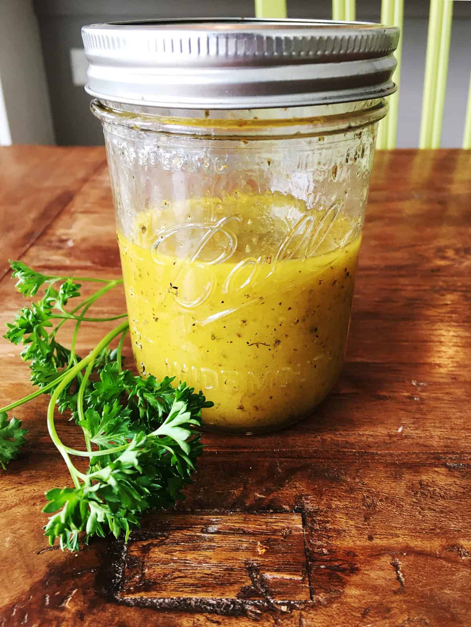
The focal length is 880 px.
the silver metal lid at (240, 62)–the glass jar at (242, 248) distance: 0.065 metres.
Euclidean point (275, 60)–point (68, 521): 0.140 metres.
farther-by the glass jar at (242, 248) vs the silver metal lid at (240, 62): 0.044 metres.
point (275, 60) z distance from camera: 0.241 metres.
point (177, 63) range from camera: 0.243 metres.
point (319, 357) to point (177, 63) straight line: 0.114 metres.
point (319, 357)-point (68, 521) closer to camera: Point (68, 521).
